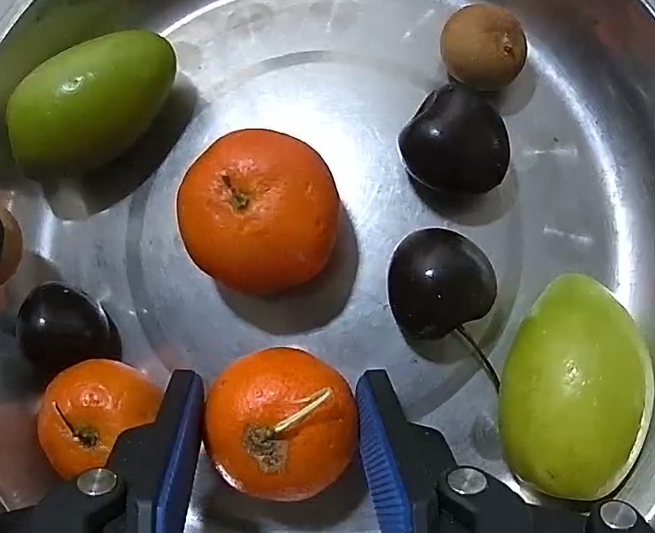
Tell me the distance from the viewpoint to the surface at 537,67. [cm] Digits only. 14.2
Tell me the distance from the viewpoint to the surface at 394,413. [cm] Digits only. 10.6
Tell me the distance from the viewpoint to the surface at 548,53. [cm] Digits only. 13.9
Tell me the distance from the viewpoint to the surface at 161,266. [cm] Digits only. 14.7
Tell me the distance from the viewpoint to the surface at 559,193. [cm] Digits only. 13.8
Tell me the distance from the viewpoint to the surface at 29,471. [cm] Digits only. 12.0
